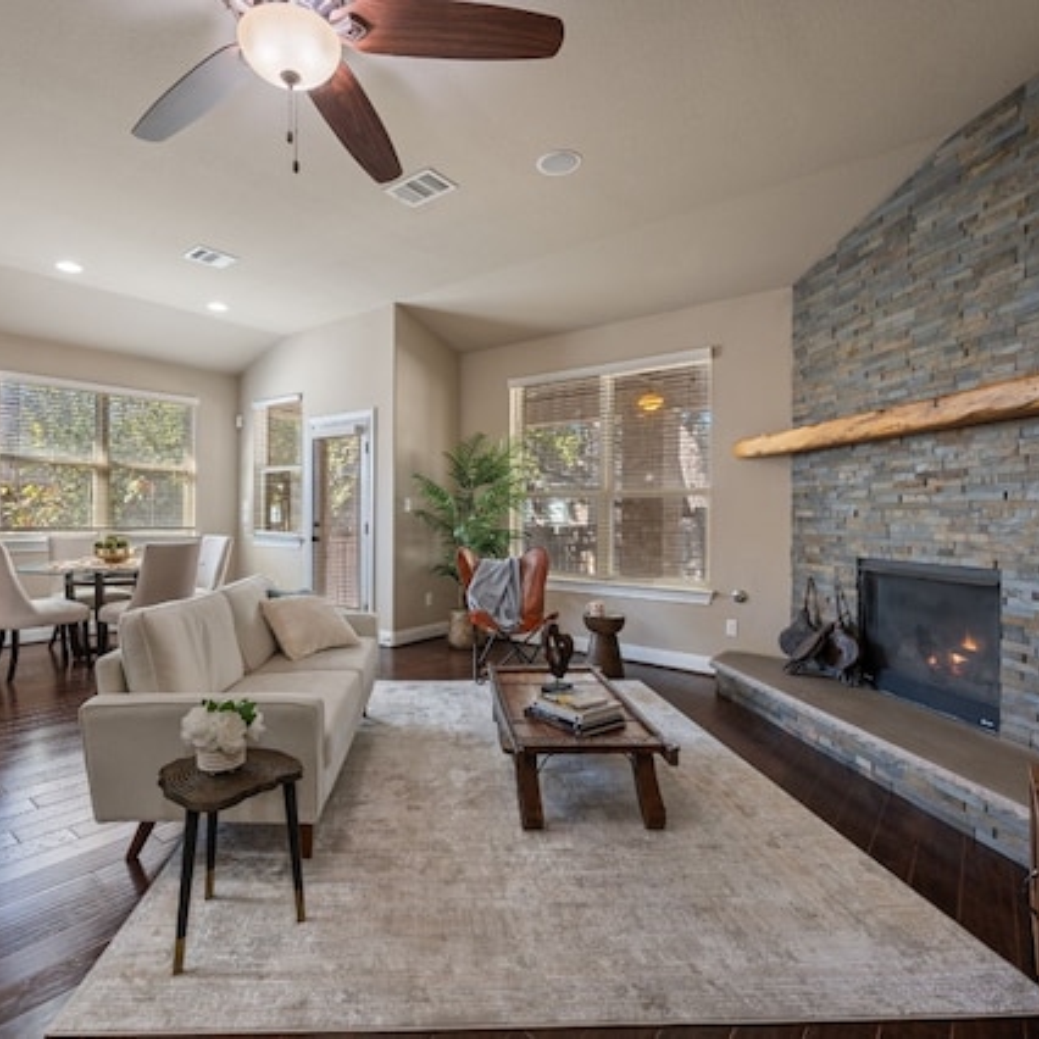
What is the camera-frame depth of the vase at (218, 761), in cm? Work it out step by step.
Opposite edges: (195, 761), (247, 759)
Actual span across the view ~ 15.0 cm
Span in pixels = sqrt((247 - 195)**2 + (761 - 759)**2) = 52 px
Focal length ~ 600 px
Distance = focal length * actual span / span in pixels = 600 * 15.0 / 52 = 173.1 cm
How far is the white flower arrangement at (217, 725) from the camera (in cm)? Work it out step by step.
Opposite edges: (181, 725), (263, 725)
Actual span across the view ~ 23.8 cm
Span in pixels = 263 - 181 = 82 px
Distance = focal length * actual span / span in pixels = 600 * 23.8 / 82 = 174.1 cm
